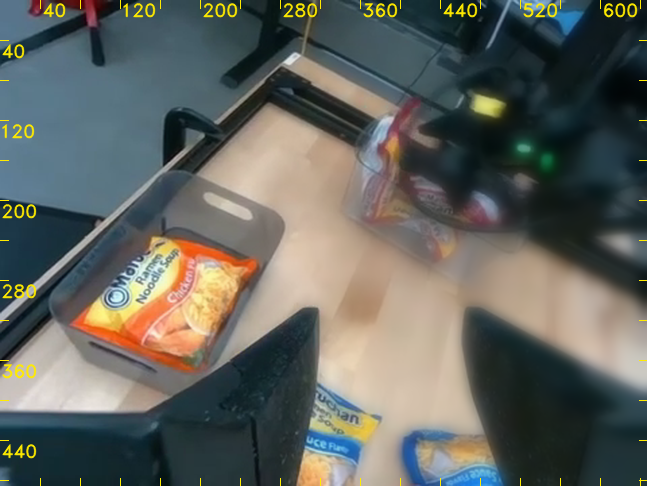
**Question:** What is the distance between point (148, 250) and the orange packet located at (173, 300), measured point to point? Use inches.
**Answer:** 2.5

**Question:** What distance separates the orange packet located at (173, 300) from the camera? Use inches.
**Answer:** 16.3

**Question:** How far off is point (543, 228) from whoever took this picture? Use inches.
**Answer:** 14.3

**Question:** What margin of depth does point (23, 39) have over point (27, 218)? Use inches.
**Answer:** 20.0

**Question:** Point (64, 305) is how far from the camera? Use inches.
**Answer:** 14.3

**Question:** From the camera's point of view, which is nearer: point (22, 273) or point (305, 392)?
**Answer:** point (305, 392)

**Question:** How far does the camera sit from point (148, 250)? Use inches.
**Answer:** 17.4

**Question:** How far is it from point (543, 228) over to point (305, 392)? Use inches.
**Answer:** 13.3

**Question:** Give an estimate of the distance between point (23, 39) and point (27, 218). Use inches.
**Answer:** 38.2

